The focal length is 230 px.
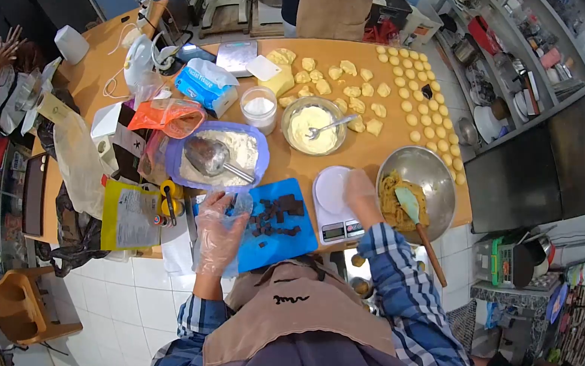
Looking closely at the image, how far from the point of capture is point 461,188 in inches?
25.27

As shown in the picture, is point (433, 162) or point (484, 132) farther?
point (484, 132)

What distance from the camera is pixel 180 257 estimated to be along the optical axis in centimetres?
54.0

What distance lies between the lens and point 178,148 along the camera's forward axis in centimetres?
56.1

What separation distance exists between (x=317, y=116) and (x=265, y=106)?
0.501ft

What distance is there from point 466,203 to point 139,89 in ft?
3.817

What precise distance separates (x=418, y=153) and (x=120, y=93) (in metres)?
1.028

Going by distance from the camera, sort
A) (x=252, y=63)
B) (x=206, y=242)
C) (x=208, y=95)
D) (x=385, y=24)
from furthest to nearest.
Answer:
1. (x=385, y=24)
2. (x=252, y=63)
3. (x=208, y=95)
4. (x=206, y=242)

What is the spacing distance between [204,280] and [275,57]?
0.664m

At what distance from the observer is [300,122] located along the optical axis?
624 millimetres

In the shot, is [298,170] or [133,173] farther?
[298,170]

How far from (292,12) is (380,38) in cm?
132.8

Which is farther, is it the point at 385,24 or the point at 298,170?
the point at 385,24

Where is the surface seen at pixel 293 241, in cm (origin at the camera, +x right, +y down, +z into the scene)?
(0.2, 15.0, 57.7)

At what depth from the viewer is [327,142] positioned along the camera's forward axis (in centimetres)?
60.8

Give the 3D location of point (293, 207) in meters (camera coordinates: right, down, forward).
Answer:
(0.001, 0.062, 0.590)

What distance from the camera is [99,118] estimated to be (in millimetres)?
540

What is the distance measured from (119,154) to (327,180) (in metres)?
0.518

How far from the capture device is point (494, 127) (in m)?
1.297

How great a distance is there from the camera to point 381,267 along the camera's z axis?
375 mm

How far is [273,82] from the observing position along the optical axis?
64.2cm

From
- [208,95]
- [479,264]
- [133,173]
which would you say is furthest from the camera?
[479,264]

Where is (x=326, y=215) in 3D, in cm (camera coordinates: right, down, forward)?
(8.6, 8.4, 58.4)
